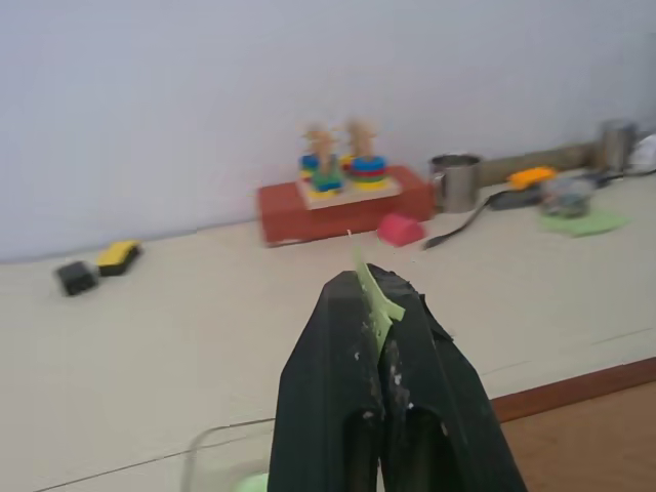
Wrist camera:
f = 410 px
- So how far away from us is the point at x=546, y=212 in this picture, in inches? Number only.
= 23.1
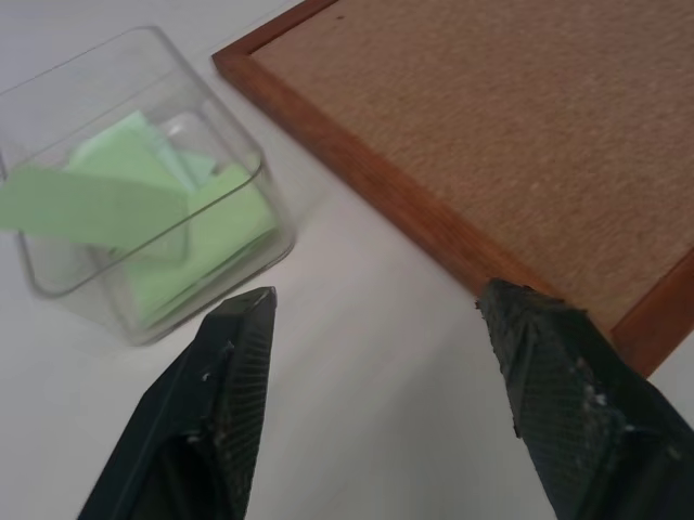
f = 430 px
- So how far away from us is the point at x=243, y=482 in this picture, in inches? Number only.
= 2.9
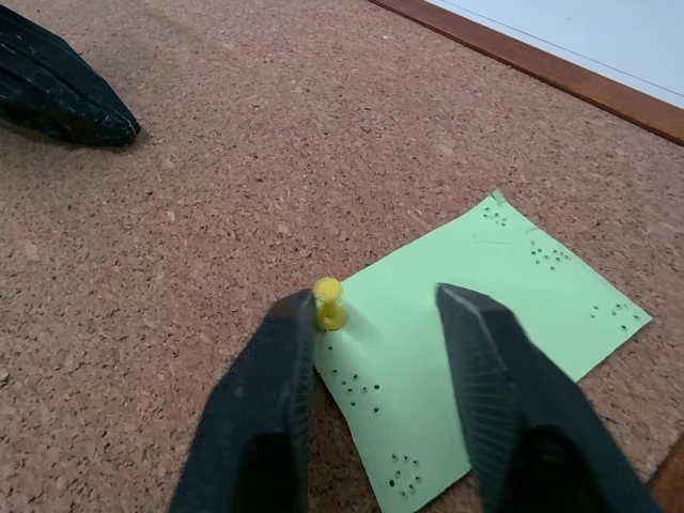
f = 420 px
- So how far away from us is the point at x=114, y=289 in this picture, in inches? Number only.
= 4.5
